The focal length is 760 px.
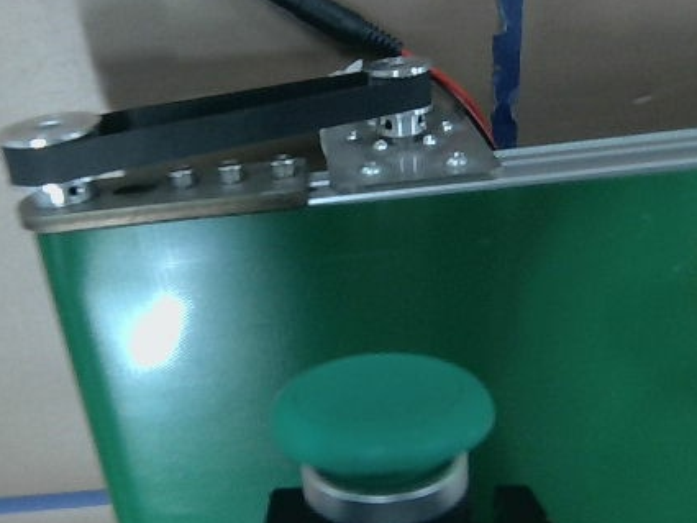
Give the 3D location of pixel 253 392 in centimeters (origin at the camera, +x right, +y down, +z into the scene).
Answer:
(-2.9, 4.1, 23.5)

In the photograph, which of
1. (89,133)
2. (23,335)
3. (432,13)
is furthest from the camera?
(23,335)

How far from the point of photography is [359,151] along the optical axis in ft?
0.751

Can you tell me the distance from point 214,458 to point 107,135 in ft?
0.353

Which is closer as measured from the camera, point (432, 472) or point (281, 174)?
point (432, 472)

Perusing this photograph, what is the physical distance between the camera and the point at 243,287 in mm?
219

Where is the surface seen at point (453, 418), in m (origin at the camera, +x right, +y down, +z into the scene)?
(0.019, 0.029, 0.142)

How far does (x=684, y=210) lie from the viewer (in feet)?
0.710

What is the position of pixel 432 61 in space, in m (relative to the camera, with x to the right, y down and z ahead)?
(0.029, -0.070, 0.266)

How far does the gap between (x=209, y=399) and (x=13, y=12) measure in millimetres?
143

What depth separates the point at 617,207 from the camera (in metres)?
0.215

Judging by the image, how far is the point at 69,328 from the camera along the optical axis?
0.735ft

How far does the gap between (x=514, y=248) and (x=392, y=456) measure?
0.099 meters

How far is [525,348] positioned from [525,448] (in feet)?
0.127

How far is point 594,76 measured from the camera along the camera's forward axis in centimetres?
27.3

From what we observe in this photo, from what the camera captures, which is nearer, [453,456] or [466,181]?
[453,456]

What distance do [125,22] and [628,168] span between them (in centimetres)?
16.7

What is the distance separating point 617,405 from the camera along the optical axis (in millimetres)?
245

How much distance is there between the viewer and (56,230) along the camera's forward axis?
0.208 m

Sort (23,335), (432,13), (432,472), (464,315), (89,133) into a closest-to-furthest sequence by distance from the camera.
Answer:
(432,472) < (89,133) < (464,315) < (432,13) < (23,335)

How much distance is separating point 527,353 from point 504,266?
0.031 meters

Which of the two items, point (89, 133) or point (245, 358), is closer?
point (89, 133)

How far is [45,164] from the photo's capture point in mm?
202
